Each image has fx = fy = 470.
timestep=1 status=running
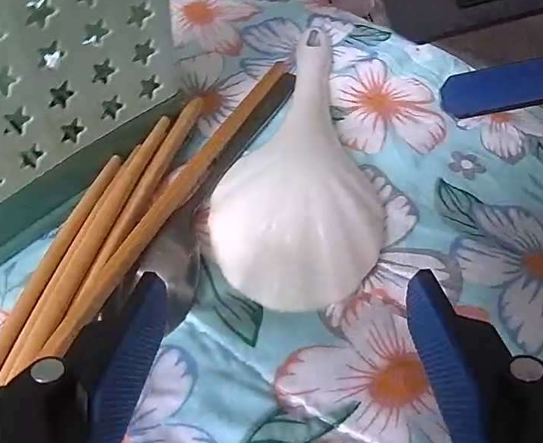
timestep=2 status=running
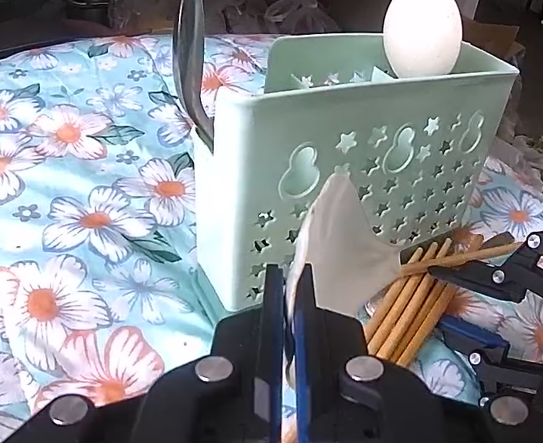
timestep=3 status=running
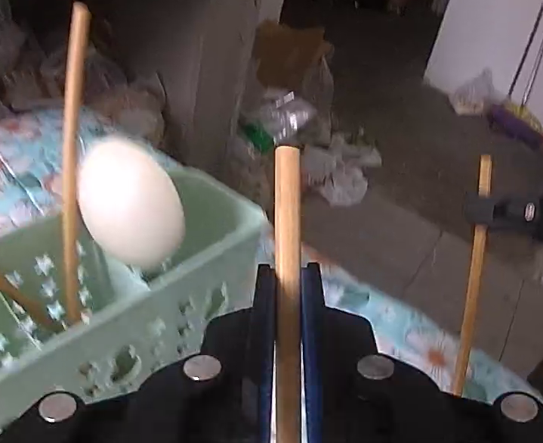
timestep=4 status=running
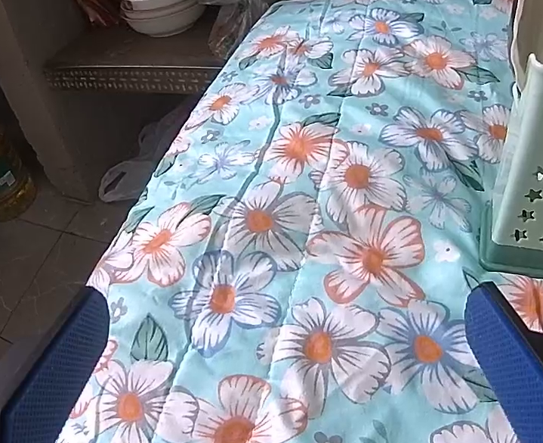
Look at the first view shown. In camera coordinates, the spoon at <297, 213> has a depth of 18.0 centimetres.
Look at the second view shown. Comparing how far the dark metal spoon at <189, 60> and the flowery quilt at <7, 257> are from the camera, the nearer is the dark metal spoon.
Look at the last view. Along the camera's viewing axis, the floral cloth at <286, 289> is 27.5 centimetres out.
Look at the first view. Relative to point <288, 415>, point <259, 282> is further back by 2.9 centimetres.
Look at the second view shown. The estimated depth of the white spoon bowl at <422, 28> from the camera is 22.0 centimetres.
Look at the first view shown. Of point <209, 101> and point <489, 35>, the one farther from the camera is point <489, 35>.
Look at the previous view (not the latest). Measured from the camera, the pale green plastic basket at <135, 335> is 18.6 centimetres away.
